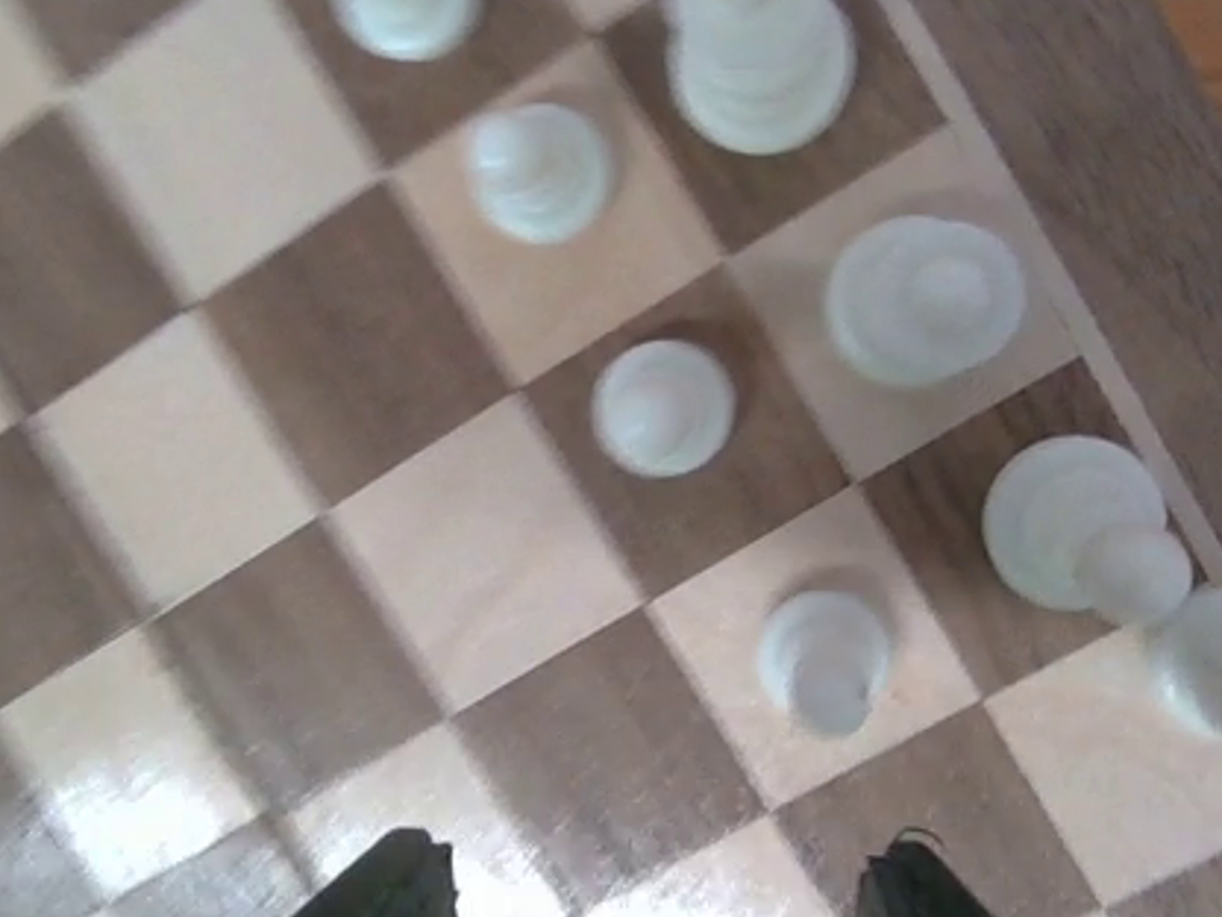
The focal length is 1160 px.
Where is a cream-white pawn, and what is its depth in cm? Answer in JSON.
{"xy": [539, 157], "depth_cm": 11.8}
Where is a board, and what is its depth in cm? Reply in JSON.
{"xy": [177, 539], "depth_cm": 14.9}
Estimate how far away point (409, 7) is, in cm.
12.8
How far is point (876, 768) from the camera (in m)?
0.143
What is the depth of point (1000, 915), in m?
0.143
